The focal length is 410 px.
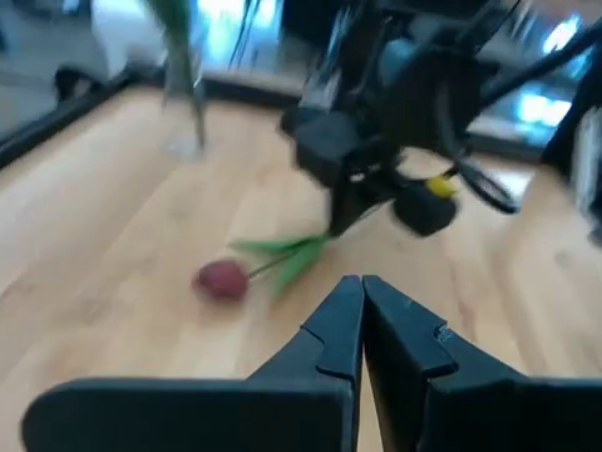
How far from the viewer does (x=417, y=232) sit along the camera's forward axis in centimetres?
32.4

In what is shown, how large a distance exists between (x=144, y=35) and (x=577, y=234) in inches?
87.00

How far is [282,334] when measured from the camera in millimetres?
331

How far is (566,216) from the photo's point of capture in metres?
0.55

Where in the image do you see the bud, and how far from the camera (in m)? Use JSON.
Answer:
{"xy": [220, 279], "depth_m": 0.349}

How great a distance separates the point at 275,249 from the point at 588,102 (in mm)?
563

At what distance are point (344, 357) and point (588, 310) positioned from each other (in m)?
0.45

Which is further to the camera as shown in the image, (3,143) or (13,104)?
(13,104)

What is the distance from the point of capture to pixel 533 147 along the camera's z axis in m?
0.69

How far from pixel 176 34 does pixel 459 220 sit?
1.299 feet

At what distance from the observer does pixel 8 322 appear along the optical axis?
1.010 feet

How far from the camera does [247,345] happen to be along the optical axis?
31.8 centimetres

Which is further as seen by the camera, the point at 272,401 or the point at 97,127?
the point at 97,127

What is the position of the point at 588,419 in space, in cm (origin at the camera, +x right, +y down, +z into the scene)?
(2.5, 1.7, 3.3)

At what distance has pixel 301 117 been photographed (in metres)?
0.39

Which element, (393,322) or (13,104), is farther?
(13,104)

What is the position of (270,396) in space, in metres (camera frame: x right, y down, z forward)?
(-0.003, 0.014, 0.035)

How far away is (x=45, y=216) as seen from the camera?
1.329ft
